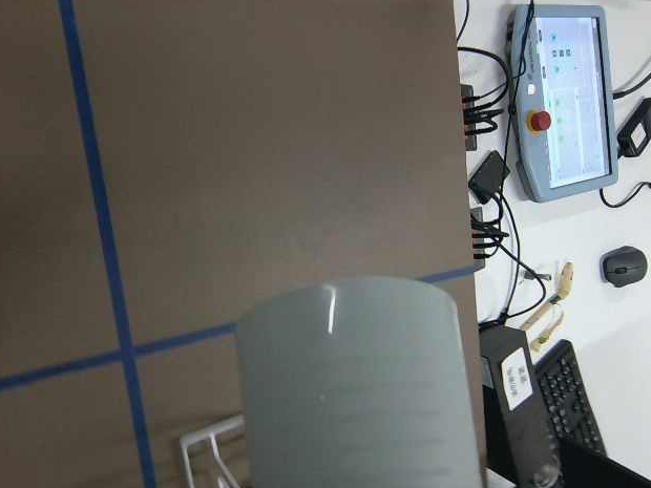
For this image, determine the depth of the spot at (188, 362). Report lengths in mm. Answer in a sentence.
The camera is separated from the spot at (188, 362) by 440 millimeters.
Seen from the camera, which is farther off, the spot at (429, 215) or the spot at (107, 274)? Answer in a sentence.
Of the pair the spot at (429, 215) and the spot at (107, 274), the one farther out is the spot at (429, 215).
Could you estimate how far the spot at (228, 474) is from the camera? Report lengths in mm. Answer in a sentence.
The spot at (228, 474) has a depth from the camera of 480 millimeters.
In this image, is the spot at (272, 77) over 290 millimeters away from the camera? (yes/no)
Yes
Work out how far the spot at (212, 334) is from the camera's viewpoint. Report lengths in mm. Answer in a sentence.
Along the camera's viewing axis, the spot at (212, 334) is 448 millimeters out.
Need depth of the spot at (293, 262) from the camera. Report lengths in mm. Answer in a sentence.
The camera's distance to the spot at (293, 262) comes out to 477 millimeters.
